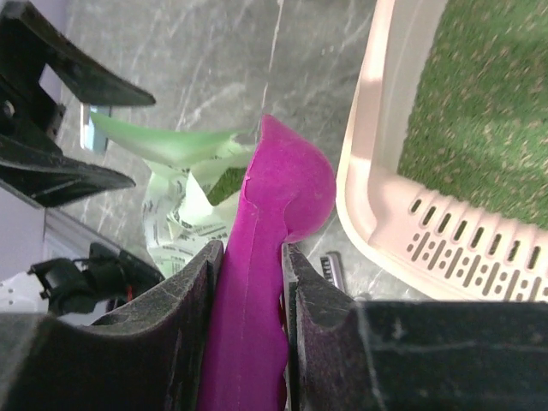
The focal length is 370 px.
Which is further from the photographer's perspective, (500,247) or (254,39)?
(254,39)

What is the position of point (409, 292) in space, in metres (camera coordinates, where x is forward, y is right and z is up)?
(0.385, 0.140, -0.090)

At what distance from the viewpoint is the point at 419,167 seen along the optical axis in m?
0.361

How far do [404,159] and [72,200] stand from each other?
0.308m

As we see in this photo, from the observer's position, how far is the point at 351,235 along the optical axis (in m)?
0.324

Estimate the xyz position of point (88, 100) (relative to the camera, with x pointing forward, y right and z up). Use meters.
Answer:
(0.341, -0.173, 0.098)

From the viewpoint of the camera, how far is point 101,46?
644 mm

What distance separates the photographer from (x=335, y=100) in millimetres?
412

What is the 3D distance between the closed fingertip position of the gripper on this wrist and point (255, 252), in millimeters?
20

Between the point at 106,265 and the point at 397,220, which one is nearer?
the point at 397,220

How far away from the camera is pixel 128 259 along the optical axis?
0.645m

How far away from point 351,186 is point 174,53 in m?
0.383

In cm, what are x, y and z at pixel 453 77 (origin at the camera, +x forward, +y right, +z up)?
(33.8, 16.3, 11.6)

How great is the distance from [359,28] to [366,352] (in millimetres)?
415

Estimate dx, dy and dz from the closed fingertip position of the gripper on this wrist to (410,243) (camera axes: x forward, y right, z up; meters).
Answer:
(0.140, 0.114, -0.012)

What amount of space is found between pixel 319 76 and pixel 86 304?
476 millimetres

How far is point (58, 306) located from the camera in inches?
20.83

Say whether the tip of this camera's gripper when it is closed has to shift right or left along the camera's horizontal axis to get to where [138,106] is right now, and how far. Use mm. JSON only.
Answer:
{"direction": "left", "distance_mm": 119}

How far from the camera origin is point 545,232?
25.4 cm

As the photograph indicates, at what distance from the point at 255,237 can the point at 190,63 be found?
1.509 ft

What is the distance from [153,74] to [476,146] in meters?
0.466

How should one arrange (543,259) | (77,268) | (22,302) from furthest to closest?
(77,268), (22,302), (543,259)

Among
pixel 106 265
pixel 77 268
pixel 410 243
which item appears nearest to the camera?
pixel 410 243

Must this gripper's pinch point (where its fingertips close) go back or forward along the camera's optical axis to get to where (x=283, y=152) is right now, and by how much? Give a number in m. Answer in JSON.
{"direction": "forward", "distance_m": 0.036}

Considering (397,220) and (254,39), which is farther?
(254,39)

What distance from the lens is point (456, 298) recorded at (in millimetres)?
276

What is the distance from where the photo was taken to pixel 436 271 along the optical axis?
0.280 m
